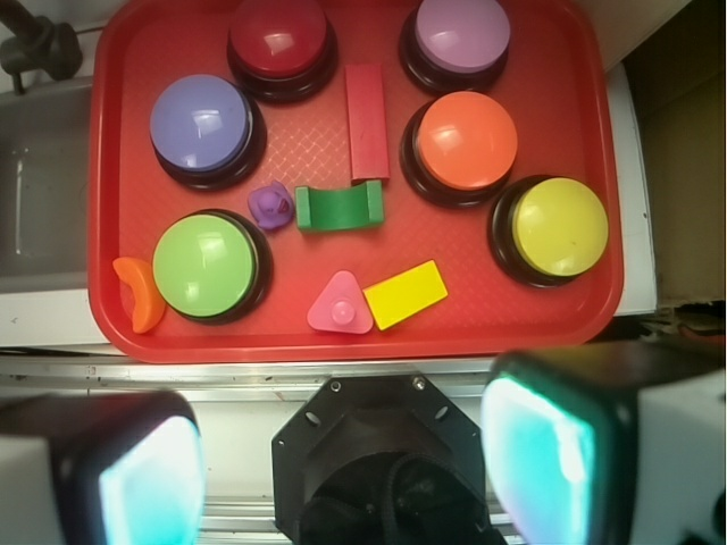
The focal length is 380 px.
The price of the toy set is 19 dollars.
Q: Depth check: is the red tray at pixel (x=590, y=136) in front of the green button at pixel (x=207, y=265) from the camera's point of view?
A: no
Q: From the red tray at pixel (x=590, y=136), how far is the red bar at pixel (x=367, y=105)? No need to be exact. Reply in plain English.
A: Straight-line distance, the red tray at pixel (x=590, y=136) to the red bar at pixel (x=367, y=105): 188 mm.
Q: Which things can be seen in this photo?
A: There are six round buttons, several toy blocks, a small purple duck, a tray, part of a sink with a faucet, and a gripper.
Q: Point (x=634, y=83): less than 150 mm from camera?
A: no
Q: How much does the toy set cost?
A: 19 dollars
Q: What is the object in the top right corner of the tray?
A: It is a round light purple button on a black base.
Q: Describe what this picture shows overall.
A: A robot gripper's camera looks down at a red tray holding colorful round buttons and small toys, next to a sink.
